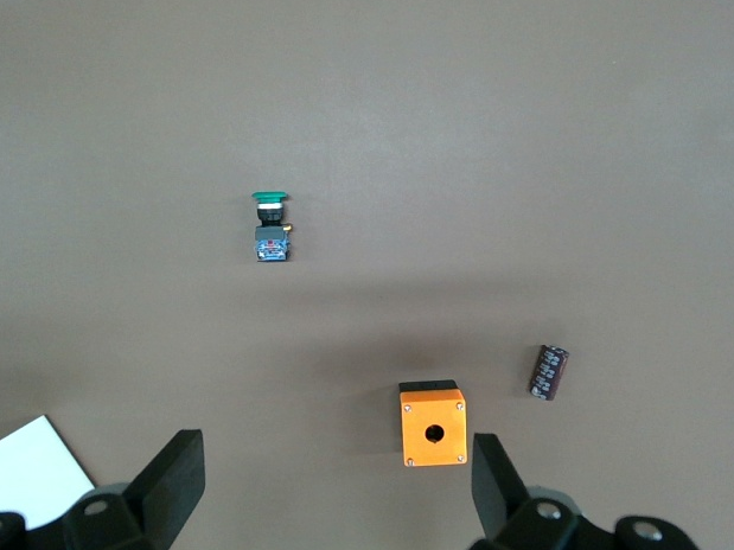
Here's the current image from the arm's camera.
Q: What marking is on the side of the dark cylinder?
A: Rows of small, light-coloured printing
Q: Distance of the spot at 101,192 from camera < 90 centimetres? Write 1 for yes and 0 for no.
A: 1
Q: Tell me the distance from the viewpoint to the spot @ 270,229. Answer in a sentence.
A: Its depth is about 51.8 centimetres.
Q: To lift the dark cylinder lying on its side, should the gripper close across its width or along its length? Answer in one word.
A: Width
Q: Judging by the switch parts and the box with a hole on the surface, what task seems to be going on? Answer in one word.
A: Assembly
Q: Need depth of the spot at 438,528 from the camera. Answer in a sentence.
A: It's 60.1 centimetres away.
